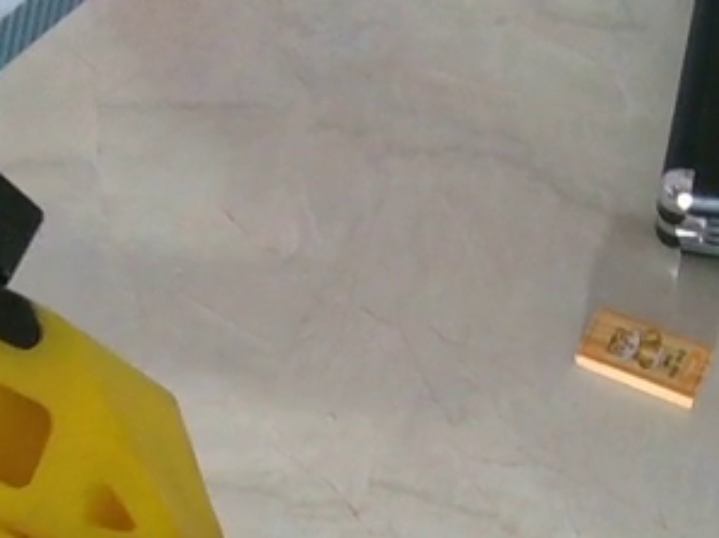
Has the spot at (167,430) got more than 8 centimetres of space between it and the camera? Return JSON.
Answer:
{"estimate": true}
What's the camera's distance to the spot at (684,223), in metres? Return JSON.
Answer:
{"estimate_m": 0.462}
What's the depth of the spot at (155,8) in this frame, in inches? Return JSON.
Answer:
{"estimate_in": 26.7}
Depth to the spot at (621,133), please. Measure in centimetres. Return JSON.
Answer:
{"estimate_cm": 54.5}
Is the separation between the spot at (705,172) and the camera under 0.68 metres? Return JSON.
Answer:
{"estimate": true}
